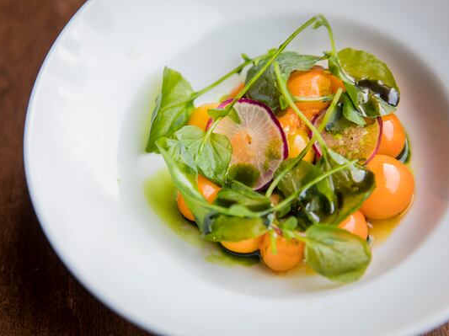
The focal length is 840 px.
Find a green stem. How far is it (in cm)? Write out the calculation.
Pixel: (307, 147)
Endpoints: (267, 196), (342, 90)
Span in pixels = √((342 - 267)² + (196 - 90)²) = 130 px
Physical span ≈ 5.3 cm
Depth = focal length · physical span / span in pixels = 840 · 5.3 / 130 = 34.2 cm
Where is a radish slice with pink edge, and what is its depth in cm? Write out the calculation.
Pixel: (253, 142)
Endpoints: (244, 98), (262, 188)
Span in pixels = √((262 - 244)² + (188 - 98)²) = 92 px
Physical span ≈ 3.9 cm
Depth = focal length · physical span / span in pixels = 840 · 3.9 / 92 = 35.6 cm
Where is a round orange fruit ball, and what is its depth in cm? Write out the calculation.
Pixel: (388, 189)
Endpoints: (382, 218), (394, 158)
Span in pixels = √((394 - 382)² + (218 - 158)²) = 61 px
Physical span ≈ 2.6 cm
Depth = focal length · physical span / span in pixels = 840 · 2.6 / 61 = 35.8 cm
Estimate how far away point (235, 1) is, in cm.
39.4
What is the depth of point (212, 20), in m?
0.395
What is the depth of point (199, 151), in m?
0.349
